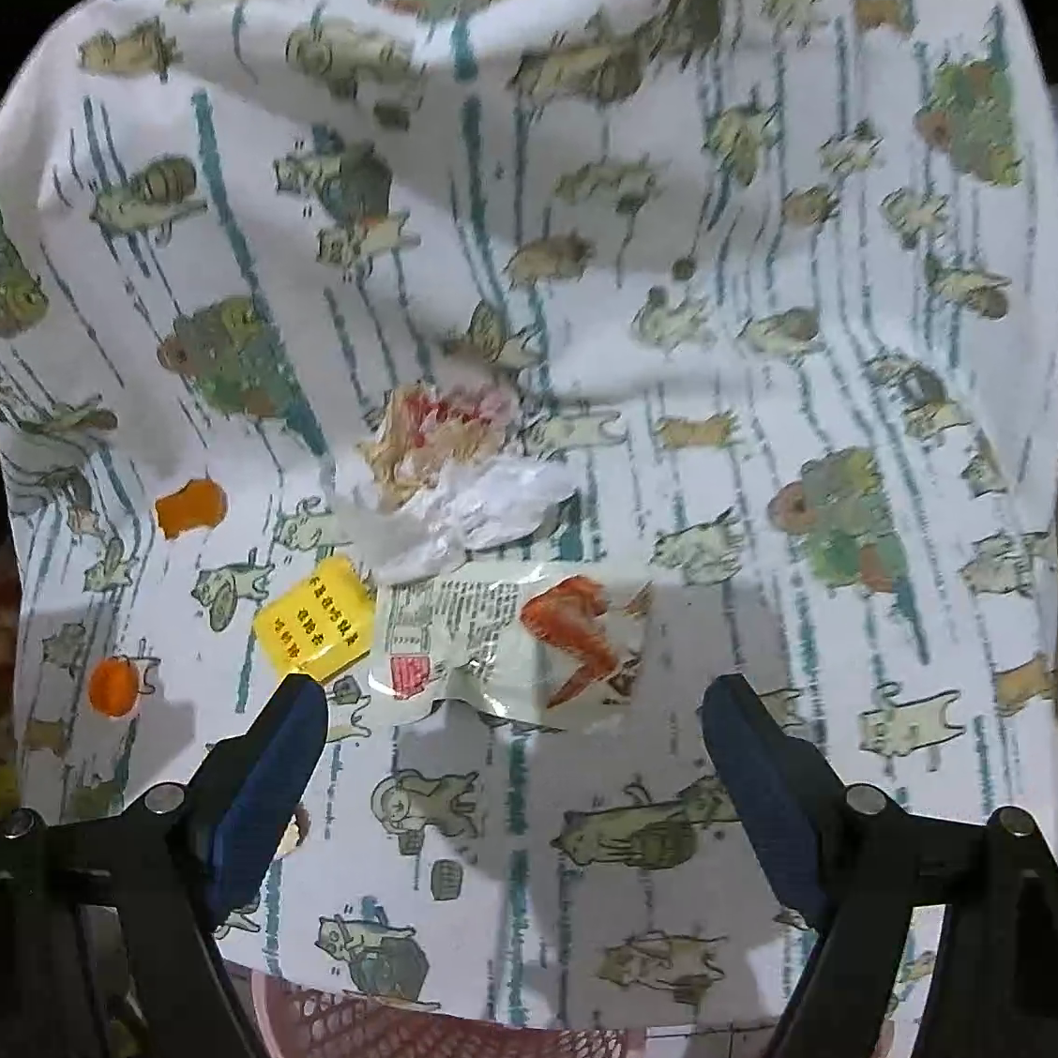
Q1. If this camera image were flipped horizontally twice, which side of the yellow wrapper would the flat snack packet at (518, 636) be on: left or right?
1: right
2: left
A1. 1

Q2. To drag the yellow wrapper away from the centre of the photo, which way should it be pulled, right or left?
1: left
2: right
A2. 1

